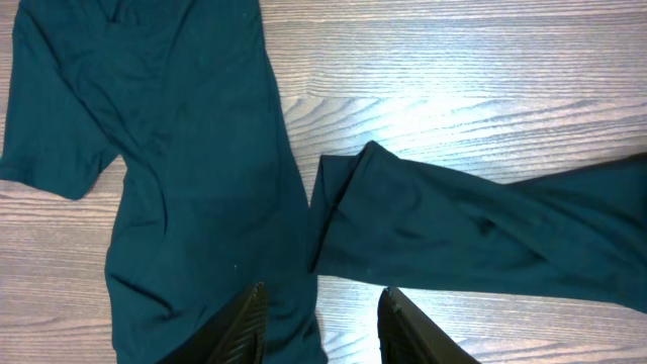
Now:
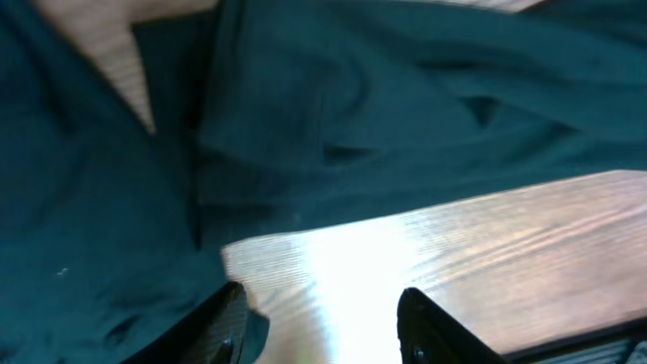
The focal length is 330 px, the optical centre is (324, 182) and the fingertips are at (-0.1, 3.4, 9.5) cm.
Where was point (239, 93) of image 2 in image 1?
[360, 190]
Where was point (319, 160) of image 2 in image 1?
[391, 234]
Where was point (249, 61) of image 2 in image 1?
[368, 178]
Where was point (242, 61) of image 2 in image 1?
[365, 177]
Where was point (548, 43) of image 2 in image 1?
[517, 201]
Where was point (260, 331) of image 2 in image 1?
[317, 361]
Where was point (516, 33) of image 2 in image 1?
[497, 193]
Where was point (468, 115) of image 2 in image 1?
[475, 227]
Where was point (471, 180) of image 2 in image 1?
[480, 273]
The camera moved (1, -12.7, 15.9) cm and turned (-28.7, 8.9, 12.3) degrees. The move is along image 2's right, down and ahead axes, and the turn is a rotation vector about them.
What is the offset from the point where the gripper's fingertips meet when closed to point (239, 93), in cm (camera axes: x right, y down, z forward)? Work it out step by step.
In image 1: (360, 190)
Lens distortion: small
Without the rotation = (360, 190) rotated by (28.7, -8.9, -12.3) degrees = (291, 10)
Shift in y = 10 - 93 = -83 px
Pixels from centre = 10 - 182 = -172 px
Depth = (focal length · move down - pixels from centre · move ahead) / shift = (330 · (-12.7) - (-172) · 15.9) / (-83) = (-4191 - (-2734.8)) / (-83) = -1456.2 / (-83) = 17.5 cm
Right of the camera = (x - centre x) · depth / focal length = (239 - 324) · 17.5 / 330 = -4.5 cm
Down from the camera = (y - centre y) · depth / focal length = (93 - 182) · 17.5 / 330 = -4.7 cm
Offset = (right, down, depth) - fingertips = (-4.5, -4.7, 17.5) - (-0.1, 3.4, 9.5) = (-4.4, -8.1, 8.0) cm
Between the fingers? no
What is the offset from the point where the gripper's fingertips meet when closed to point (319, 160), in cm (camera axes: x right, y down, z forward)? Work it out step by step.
In image 1: (391, 234)
Lens distortion: small
Without the rotation = (391, 234) rotated by (28.7, -8.9, -12.3) degrees = (332, 54)
Shift in y = 54 - 160 = -106 px
Pixels from centre = 54 - 182 = -128 px
Depth = (focal length · move down - pixels from centre · move ahead) / shift = (330 · (-12.7) - (-128) · 15.9) / (-106) = (-4191 - (-2035.2)) / (-106) = -2155.8 / (-106) = 20.3 cm
Right of the camera = (x - centre x) · depth / focal length = (319 - 324) · 20.3 / 330 = -0.3 cm
Down from the camera = (y - centre y) · depth / focal length = (160 - 182) · 20.3 / 330 = -1.4 cm
Offset = (right, down, depth) - fingertips = (-0.3, -1.4, 20.3) - (-0.1, 3.4, 9.5) = (-0.2, -4.8, 10.8) cm
Between the fingers? no
